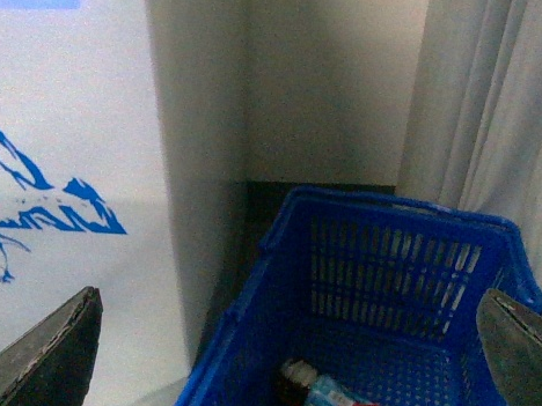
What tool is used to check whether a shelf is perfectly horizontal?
A spirit level.
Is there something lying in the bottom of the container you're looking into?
Yes, there is.
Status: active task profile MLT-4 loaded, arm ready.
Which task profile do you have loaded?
The loaded task profile is MLT-4.
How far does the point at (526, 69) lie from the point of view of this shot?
48.5 cm
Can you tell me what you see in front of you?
I see a blue mesh basket with a few small items at the bottom, next to a white surface with blue markings and in front of a pale backdrop.
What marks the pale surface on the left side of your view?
It has blue, jagged streaks across it.
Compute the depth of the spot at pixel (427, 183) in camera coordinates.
82.5 cm
